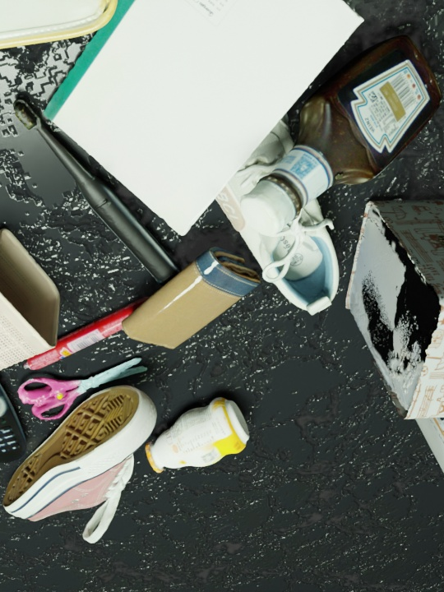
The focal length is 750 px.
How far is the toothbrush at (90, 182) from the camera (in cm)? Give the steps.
Opposite edges: (14, 100), (171, 277)
Actual size across the view ≈ 20.2 cm
Size in pixels = √((171 - 14)² + (277 - 100)²) = 237 px
Depth = focal length × actual size / size in pixels = 750 × 20.2 / 237 = 63.9 cm
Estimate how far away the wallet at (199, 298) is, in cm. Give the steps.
Opposite edges: (138, 341), (244, 259)
Actual size across the view ≈ 12.5 cm
Size in pixels = √((244 - 138)² + (341 - 259)²) = 134 px
Depth = focal length × actual size / size in pixels = 750 × 12.5 / 134 = 70.0 cm
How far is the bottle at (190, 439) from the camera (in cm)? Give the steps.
Opposite edges: (147, 460), (244, 418)
Actual size across the view ≈ 11.4 cm
Size in pixels = √((244 - 147)² + (460 - 418)²) = 106 px
Depth = focal length × actual size / size in pixels = 750 × 11.4 / 106 = 80.7 cm
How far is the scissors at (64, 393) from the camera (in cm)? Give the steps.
Opposite edges: (17, 395), (146, 370)
Actual size across the view ≈ 13.6 cm
Size in pixels = √((146 - 17)² + (395 - 370)²) = 131 px
Depth = focal length × actual size / size in pixels = 750 × 13.6 / 131 = 77.9 cm
